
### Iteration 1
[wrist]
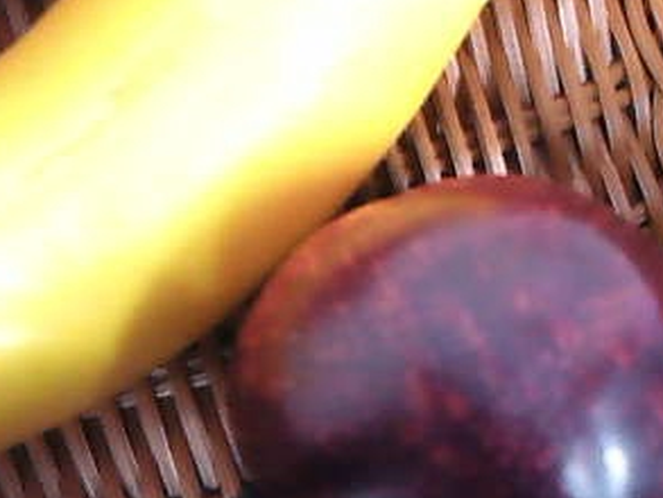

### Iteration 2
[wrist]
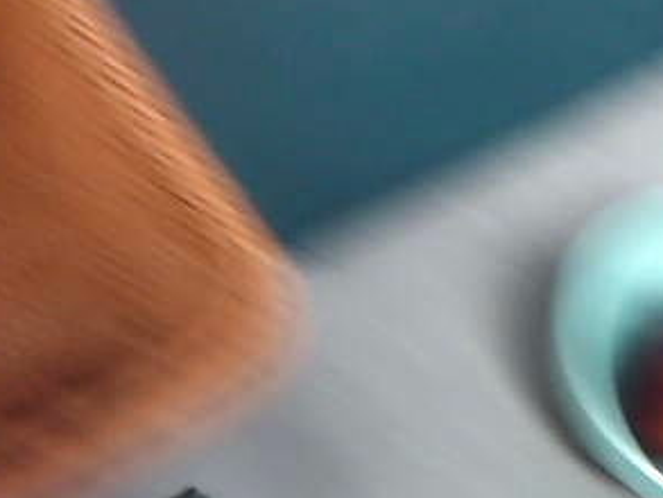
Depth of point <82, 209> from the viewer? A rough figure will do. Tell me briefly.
369 mm, roughly.
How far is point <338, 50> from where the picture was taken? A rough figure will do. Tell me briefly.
435 mm from the camera.
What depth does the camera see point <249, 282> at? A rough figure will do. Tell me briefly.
Roughly 315 mm from the viewpoint.
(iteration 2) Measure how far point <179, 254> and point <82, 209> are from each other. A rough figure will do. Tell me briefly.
Just about 52 mm.
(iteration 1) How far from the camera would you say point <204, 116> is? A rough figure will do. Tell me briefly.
Maybe 119 mm.
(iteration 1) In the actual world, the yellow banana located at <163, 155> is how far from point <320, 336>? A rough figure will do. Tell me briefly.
28 mm
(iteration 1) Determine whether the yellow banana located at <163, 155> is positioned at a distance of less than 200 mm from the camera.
yes
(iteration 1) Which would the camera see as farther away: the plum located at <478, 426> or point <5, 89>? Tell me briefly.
Point <5, 89>, I'd say.
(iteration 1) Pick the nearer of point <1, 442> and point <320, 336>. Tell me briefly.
Point <320, 336>, I think.
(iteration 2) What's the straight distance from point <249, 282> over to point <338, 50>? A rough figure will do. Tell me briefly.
roughly 154 mm
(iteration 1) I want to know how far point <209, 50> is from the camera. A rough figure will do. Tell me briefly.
Around 119 mm.
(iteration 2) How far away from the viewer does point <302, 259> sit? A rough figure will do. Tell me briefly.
Roughly 391 mm.
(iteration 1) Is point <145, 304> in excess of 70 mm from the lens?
yes
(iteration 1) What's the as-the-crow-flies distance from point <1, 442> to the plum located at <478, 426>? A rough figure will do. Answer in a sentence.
It comes to 60 mm.
